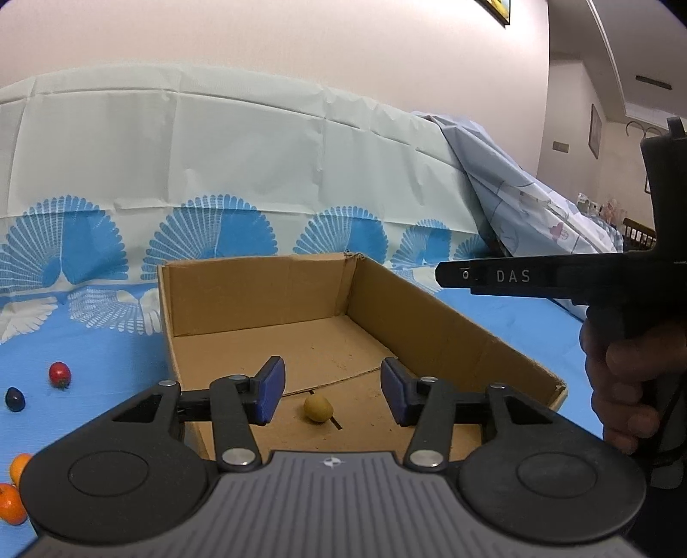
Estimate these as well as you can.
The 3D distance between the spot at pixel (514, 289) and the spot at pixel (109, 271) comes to 58 cm.
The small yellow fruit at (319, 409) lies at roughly 30 cm from the camera.
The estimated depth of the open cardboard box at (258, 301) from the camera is 42 cm.
